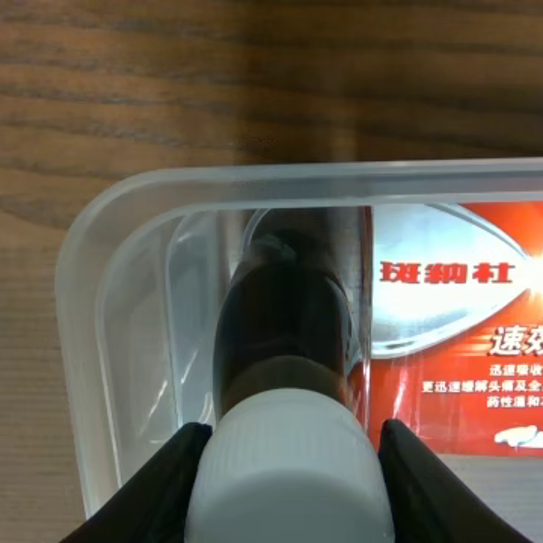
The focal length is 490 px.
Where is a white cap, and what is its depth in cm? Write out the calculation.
Location: (290, 487)
Opposite edges: (199, 466), (379, 466)
Size in the image = 379 - 199 = 180 px
Actual size: about 2.7 cm
Depth = focal length * actual size / size in the image = 490 * 2.7 / 180 = 7.3 cm
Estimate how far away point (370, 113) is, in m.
0.158
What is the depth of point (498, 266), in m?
0.129
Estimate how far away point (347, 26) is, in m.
0.150
